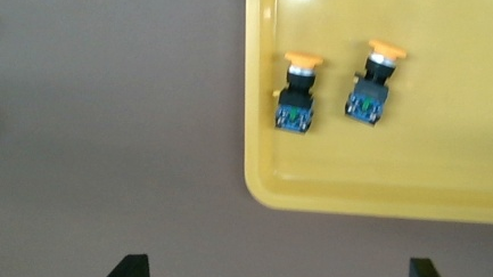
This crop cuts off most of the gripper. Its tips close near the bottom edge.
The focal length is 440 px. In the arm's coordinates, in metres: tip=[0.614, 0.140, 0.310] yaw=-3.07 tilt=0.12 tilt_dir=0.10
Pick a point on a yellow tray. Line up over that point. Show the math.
Yellow tray: pixel (477, 139)
Spot straight below the gripper: (334, 128)
Gap right in the picture ≈ 0.149 m
Gap up in the picture ≈ -0.012 m
Picture right, in the arm's axes = (cos(yaw), sin(yaw)) = (cos(-3.07), sin(-3.07)) = (-0.997, -0.072)
Picture up, in the arm's axes = (-sin(yaw), cos(yaw)) = (0.072, -0.997)
Move = gap right * picture right + gap up * picture up = 0.149 * (-0.997, -0.072) + (-0.012) * (0.072, -0.997) = (-0.149, 0.001) m
New position = tip + move = (0.614, 0.140) + (-0.149, 0.001) = (0.465, 0.141) m
Length of the move = sqrt((-0.149)^2 + 0.001^2) = 0.149 m
Lined up to begin with (within 0.02 m)? 0.149 >= 0.02, so no
